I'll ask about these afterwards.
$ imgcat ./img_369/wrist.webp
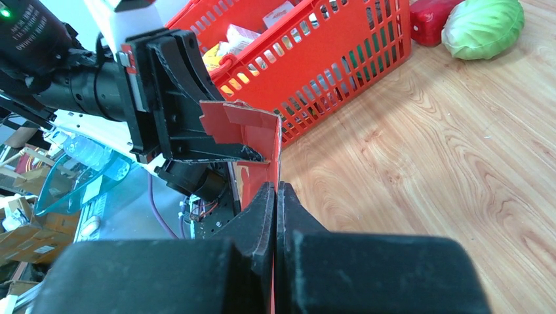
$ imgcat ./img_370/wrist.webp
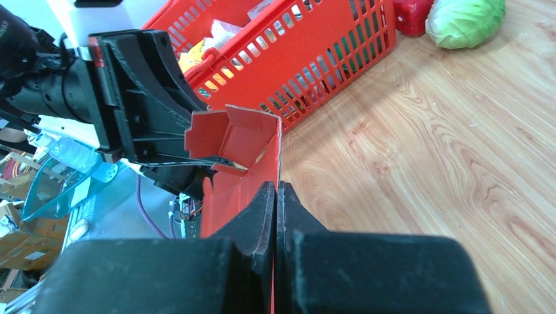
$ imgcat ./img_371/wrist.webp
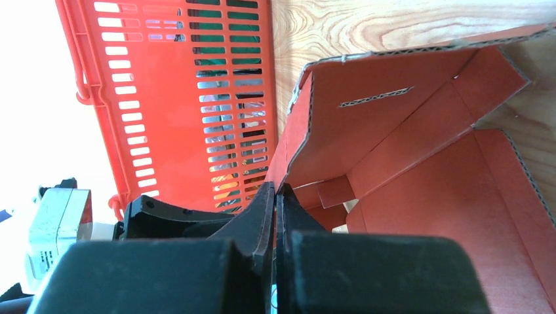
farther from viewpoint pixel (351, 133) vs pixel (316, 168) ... pixel (316, 168)
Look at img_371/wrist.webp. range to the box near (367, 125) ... 5.2 in
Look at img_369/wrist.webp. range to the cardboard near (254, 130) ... 7.1 in
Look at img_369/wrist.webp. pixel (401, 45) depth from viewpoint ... 19.3 in
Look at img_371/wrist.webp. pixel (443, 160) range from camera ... 5.2 in
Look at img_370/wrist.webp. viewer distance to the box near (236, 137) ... 7.6 in
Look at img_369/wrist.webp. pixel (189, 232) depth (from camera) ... 23.4 in
